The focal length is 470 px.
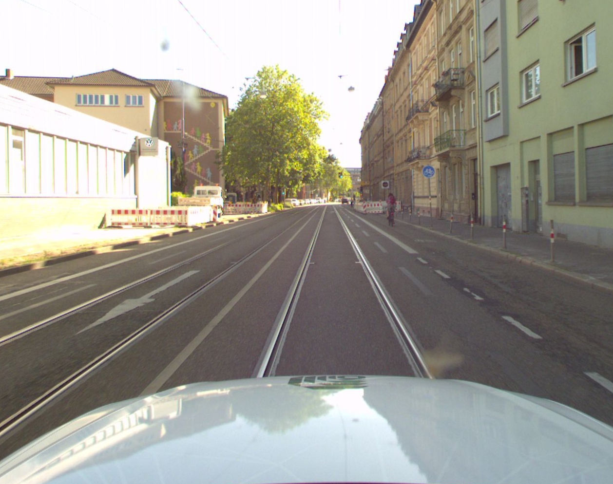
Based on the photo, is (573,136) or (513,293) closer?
(513,293)

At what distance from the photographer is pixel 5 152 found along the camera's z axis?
18.6 meters

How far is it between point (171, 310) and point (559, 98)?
13929 mm

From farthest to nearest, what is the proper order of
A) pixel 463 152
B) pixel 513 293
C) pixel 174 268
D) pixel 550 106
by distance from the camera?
1. pixel 463 152
2. pixel 550 106
3. pixel 174 268
4. pixel 513 293

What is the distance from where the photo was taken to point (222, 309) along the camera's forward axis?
6.67 m

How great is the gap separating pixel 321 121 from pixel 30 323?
5161cm

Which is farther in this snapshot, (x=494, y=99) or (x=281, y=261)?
(x=494, y=99)

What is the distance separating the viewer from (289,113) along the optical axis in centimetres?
5178

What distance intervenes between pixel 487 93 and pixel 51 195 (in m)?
20.3

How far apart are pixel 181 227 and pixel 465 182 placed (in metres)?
16.1

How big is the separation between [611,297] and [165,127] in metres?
55.5

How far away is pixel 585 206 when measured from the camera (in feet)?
44.6

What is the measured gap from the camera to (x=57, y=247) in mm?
15789

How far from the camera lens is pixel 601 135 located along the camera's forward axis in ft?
42.0

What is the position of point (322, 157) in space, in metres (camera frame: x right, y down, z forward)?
(2.37, -12.04, 66.34)

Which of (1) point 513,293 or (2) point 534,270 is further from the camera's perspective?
(2) point 534,270

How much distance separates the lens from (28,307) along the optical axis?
7198mm

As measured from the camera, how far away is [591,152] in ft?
44.0

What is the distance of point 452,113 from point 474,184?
554 cm

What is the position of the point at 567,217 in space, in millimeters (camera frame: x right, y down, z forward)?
(8271, -790, 14678)

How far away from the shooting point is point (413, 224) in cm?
2616

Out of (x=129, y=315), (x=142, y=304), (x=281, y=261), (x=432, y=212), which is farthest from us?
(x=432, y=212)

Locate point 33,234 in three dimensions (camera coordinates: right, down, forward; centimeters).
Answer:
(-1152, -36, 2049)
